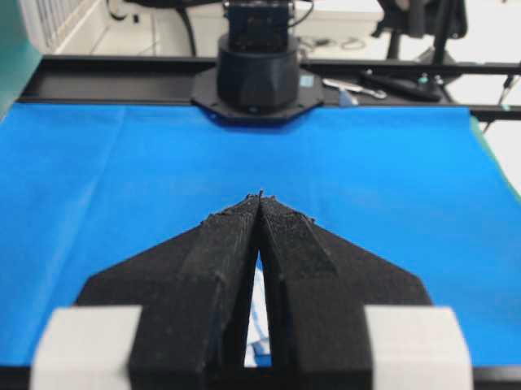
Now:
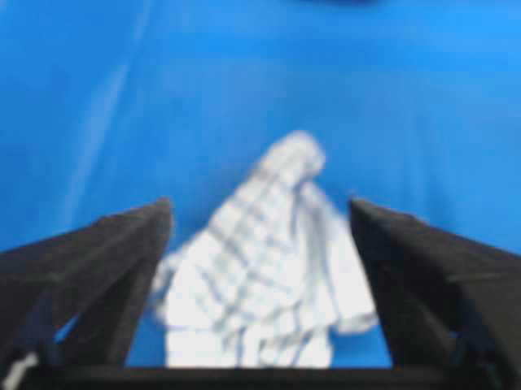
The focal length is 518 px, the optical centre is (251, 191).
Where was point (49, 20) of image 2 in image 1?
[31, 158]
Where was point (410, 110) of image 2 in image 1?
[315, 202]
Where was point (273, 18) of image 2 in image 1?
[209, 149]
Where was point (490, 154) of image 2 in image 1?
[376, 226]
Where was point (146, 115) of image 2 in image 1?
[110, 217]
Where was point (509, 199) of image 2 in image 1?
[391, 254]
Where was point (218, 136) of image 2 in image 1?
[167, 227]
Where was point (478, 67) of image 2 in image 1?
[364, 173]
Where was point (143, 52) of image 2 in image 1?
[107, 176]
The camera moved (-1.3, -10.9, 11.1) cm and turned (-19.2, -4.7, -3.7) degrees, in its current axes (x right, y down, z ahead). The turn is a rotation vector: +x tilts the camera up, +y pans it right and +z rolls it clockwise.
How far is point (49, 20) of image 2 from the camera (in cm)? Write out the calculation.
Match in image 1: (31, 158)
Lens distortion: small
With the camera's turn undone = (31, 158) rotated by (19.2, 4.7, 3.7) degrees = (72, -37)
Shift in y = -37 - 20 = -57 px
Pixels from centre = -37 - 191 = -228 px
Depth = (focal length · move down - pixels from centre · move ahead) / shift = (518 · (-10.9) - (-228) · 11.1) / (-57) = (-5646.2 - (-2530.8)) / (-57) = -3115.4 / (-57) = 54.7 cm
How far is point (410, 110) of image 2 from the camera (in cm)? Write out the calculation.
Match in image 1: (315, 202)
Lens distortion: small
With the camera's turn undone = (315, 202) rotated by (19.2, 4.7, 3.7) degrees = (368, 28)
Shift in y = 28 - 110 = -82 px
Pixels from centre = 28 - 191 = -163 px
Depth = (focal length · move down - pixels from centre · move ahead) / shift = (518 · (-10.9) - (-163) · 11.1) / (-82) = (-5646.2 - (-1809.3)) / (-82) = -3836.9 / (-82) = 46.8 cm
